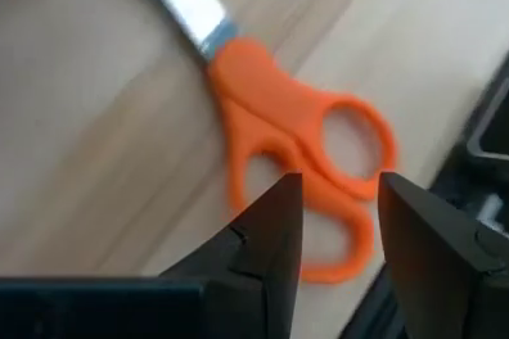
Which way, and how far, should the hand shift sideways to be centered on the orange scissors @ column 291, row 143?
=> Left by 1.4 centimeters.
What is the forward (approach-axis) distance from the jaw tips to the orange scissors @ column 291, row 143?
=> About 1.4 centimeters.
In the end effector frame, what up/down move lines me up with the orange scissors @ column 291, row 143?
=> Up by 0.6 centimeters.
